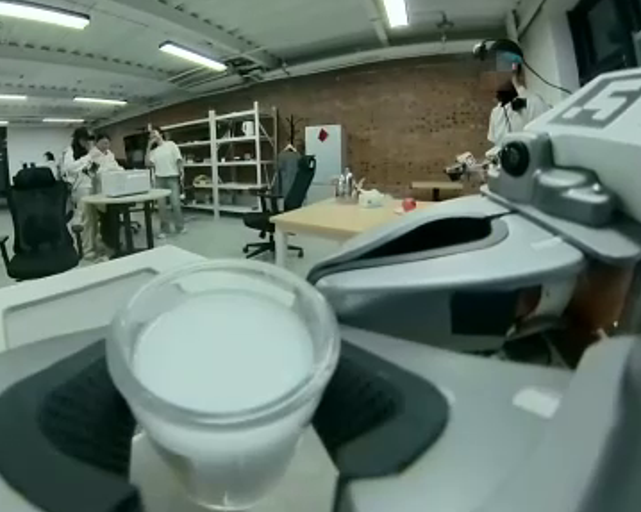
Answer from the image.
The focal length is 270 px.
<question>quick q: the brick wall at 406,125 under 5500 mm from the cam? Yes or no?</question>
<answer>Yes.</answer>
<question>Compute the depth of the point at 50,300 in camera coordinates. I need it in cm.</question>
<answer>29.9 cm.</answer>
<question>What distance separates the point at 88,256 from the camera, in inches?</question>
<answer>67.5 in.</answer>
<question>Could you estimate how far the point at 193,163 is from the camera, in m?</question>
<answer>3.336 m.</answer>
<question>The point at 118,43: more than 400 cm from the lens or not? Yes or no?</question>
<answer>No.</answer>
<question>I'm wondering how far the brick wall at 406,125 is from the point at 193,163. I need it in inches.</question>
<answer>110.6 in.</answer>
